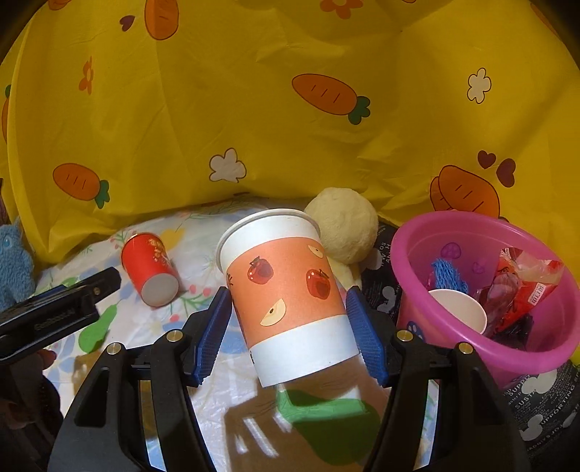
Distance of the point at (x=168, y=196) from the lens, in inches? about 14.5 in
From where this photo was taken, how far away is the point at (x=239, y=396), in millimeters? about 147 mm
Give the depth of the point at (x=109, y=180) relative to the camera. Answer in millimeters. about 339 mm
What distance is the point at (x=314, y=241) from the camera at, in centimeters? about 11.9 cm
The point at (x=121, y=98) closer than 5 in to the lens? no
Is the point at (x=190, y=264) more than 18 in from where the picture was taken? no
